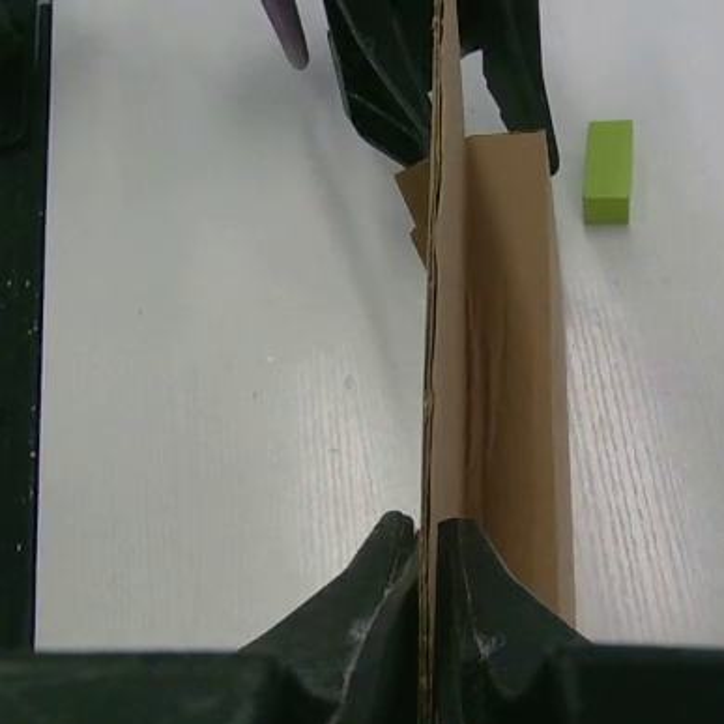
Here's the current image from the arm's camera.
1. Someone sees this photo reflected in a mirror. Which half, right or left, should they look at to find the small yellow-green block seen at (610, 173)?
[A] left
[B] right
[A]
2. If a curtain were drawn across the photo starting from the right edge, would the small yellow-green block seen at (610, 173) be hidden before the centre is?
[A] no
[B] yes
[B]
